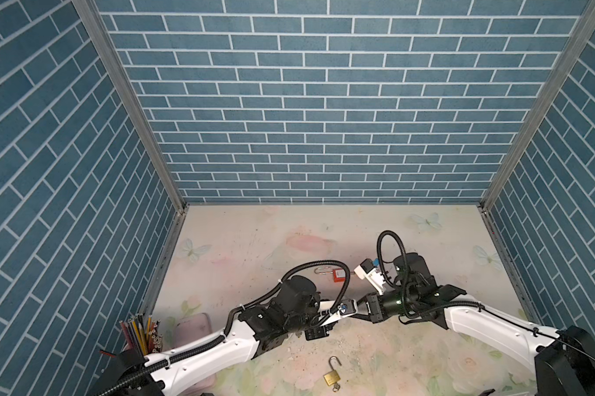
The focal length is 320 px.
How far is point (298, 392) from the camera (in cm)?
81.2
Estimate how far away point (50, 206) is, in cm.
65.8
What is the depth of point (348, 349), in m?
0.885
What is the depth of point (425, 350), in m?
0.883
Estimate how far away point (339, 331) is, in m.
0.920
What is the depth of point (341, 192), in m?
1.234
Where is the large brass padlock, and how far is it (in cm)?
(332, 378), 83.9 cm
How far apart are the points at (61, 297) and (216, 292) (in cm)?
38.4
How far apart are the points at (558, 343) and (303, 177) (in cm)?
89.2
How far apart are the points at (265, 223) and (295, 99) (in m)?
0.451
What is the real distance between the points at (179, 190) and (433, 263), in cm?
96.1
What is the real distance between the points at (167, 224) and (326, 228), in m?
0.591
